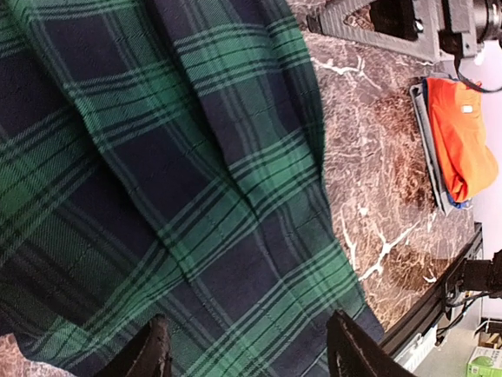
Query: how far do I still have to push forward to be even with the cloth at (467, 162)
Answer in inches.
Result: 10.6 inches.
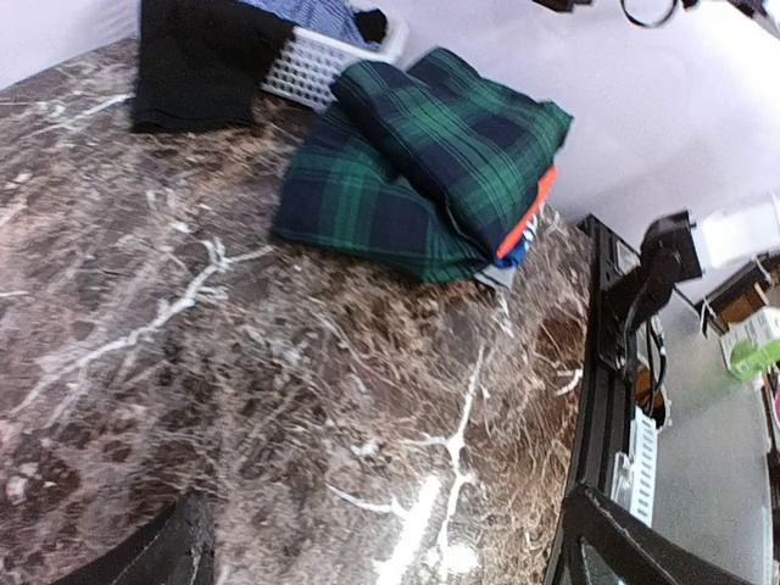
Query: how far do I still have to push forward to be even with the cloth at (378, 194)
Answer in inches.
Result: 9.9 inches.
